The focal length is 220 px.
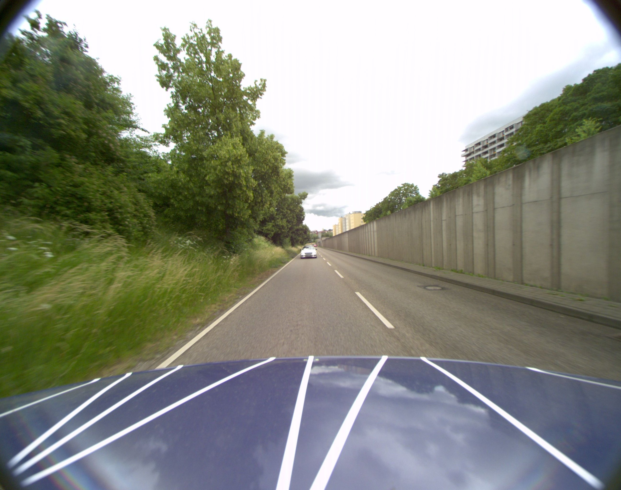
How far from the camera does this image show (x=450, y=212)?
8946mm

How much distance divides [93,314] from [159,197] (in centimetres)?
747

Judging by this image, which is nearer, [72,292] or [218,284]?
[72,292]

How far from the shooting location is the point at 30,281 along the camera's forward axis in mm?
3452

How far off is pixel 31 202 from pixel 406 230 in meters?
14.8

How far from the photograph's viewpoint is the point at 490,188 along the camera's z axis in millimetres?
6904

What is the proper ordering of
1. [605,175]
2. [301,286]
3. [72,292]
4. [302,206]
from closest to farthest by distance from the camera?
[72,292] → [605,175] → [301,286] → [302,206]

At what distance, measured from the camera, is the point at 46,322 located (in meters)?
2.78

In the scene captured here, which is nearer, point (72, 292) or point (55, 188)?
point (72, 292)

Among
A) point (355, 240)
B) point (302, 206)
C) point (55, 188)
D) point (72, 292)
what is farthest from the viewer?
point (302, 206)

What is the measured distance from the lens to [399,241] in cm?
1424

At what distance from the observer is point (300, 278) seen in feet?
35.5

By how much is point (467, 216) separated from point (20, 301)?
11292mm

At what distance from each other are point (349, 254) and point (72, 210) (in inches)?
984

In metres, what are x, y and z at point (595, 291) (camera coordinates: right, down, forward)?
(5.84, 0.90, 4.49)

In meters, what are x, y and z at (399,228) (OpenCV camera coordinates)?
(5.72, -1.24, 14.18)

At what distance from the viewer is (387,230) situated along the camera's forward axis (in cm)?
1646

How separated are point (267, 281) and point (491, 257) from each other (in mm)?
8572

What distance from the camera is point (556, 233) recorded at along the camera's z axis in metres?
5.15

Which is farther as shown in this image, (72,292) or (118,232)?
(118,232)

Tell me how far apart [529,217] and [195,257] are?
35.7ft

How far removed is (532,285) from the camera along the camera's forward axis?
5.80 meters

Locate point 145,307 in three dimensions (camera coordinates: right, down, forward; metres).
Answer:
(-3.17, 1.15, 4.16)
